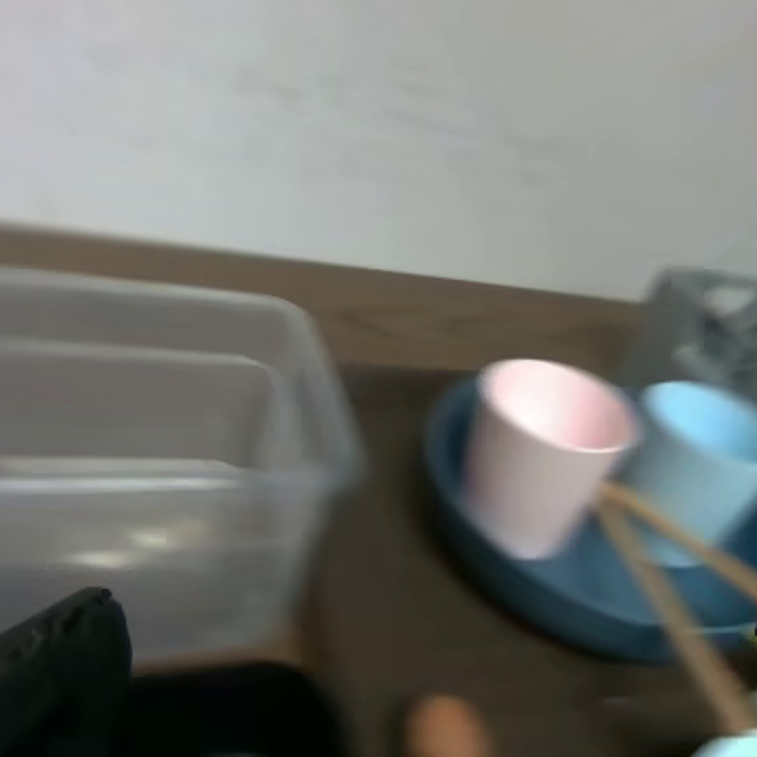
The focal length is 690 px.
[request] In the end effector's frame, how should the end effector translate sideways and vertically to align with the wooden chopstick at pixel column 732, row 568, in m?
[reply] Right 0.135 meters, down 0.144 meters
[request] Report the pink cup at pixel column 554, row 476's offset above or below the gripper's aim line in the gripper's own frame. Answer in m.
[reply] Down 0.101 meters
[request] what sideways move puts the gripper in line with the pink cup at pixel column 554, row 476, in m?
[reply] Right 0.051 meters
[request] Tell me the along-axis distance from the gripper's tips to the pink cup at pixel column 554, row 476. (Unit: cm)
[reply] Around 18.5 centimeters
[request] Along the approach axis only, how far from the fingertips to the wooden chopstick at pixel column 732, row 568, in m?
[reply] Around 0.173 meters
